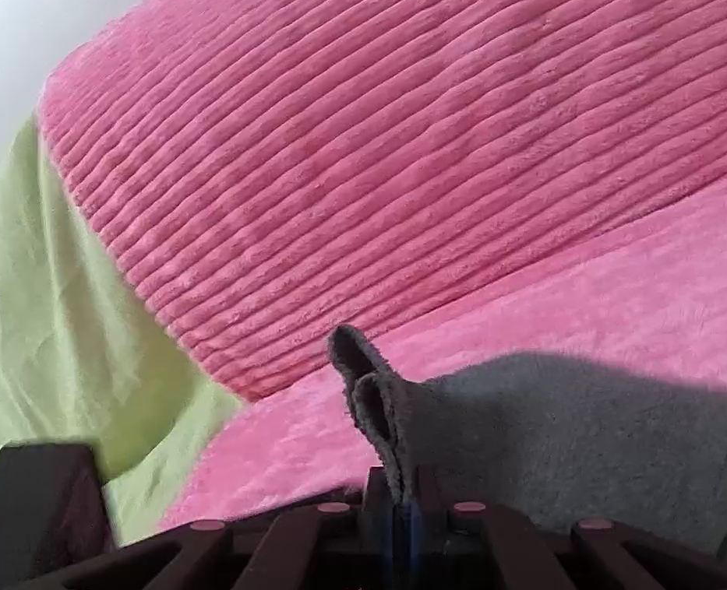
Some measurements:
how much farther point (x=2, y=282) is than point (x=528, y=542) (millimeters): 567
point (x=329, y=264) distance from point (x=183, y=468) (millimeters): 288
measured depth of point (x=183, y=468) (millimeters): 604
